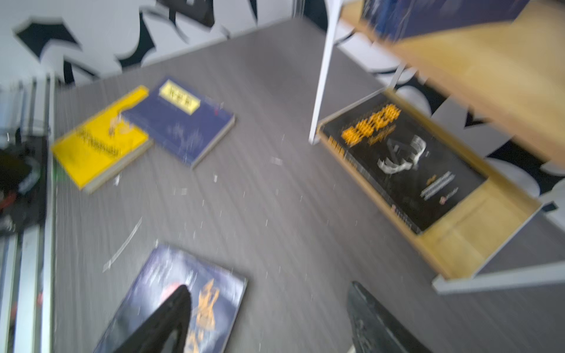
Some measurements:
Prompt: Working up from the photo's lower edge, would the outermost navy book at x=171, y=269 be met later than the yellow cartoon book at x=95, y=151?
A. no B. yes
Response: A

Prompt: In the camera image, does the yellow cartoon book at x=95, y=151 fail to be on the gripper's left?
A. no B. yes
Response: A

